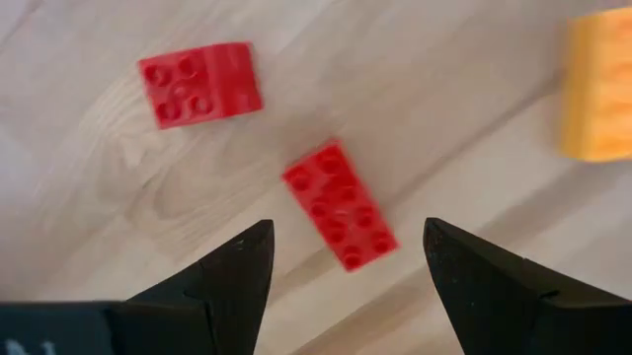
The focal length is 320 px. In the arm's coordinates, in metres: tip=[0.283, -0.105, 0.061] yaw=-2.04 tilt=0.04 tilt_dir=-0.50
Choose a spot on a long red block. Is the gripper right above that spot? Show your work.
Long red block: at (341, 202)
Spot straight below the gripper: (339, 189)
Error right in the image: about 0.000 m
Error up in the image: about -0.007 m
Image right, in the arm's axes = (cos(yaw), sin(yaw)) = (cos(-2.04), sin(-2.04)) = (-0.452, -0.892)
Image up, in the arm's axes = (-sin(yaw), cos(yaw)) = (0.892, -0.452)
Move = error right * image right + error up * image up = 0.000 * (-0.452, -0.892) + (-0.007) * (0.892, -0.452) = (-0.006, 0.003) m
New position = tip + move = (0.283, -0.105) + (-0.006, 0.003) = (0.277, -0.102) m
Length of the move = sqrt((-0.006)^2 + 0.003^2) = 0.007 m
Lined up (within 0.02 m)? 0.007 < 0.02, so yes
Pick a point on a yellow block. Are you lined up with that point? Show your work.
Yellow block: at (596, 94)
Spot straight below the gripper: (339, 189)
Error right in the image: about 0.108 m
Error up in the image: about 0.045 m
Image right, in the arm's axes = (cos(yaw), sin(yaw)) = (cos(-2.04), sin(-2.04)) = (-0.452, -0.892)
Image up, in the arm's axes = (-sin(yaw), cos(yaw)) = (0.892, -0.452)
Move = error right * image right + error up * image up = 0.108 * (-0.452, -0.892) + 0.045 * (0.892, -0.452) = (-0.009, -0.117) m
New position = tip + move = (0.283, -0.105) + (-0.009, -0.117) = (0.274, -0.222) m
Length of the move = sqrt((-0.009)^2 + (-0.117)^2) = 0.117 m
Lined up (within 0.02 m)? 0.117 >= 0.02, so no
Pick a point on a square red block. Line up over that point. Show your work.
Square red block: at (197, 83)
Spot straight below the gripper: (339, 189)
Error right in the image: about -0.063 m
Error up in the image: about 0.050 m
Image right, in the arm's axes = (cos(yaw), sin(yaw)) = (cos(-2.04), sin(-2.04)) = (-0.452, -0.892)
Image up, in the arm's axes = (-sin(yaw), cos(yaw)) = (0.892, -0.452)
Move = error right * image right + error up * image up = -0.063 * (-0.452, -0.892) + 0.050 * (0.892, -0.452) = (0.073, 0.034) m
New position = tip + move = (0.283, -0.105) + (0.073, 0.034) = (0.356, -0.071) m
Length of the move = sqrt(0.073^2 + 0.034^2) = 0.081 m
Lined up already (within 0.02 m)? 0.081 >= 0.02, so no
